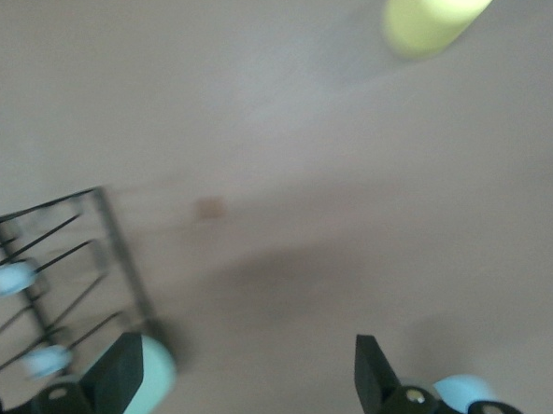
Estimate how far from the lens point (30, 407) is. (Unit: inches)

About 4.0 in

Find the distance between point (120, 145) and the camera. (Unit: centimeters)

About 37.9 cm

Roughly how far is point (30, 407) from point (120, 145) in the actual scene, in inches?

About 12.5 in

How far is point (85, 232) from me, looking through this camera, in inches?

About 15.7 in

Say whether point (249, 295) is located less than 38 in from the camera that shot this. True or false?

True

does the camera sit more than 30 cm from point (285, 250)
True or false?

True

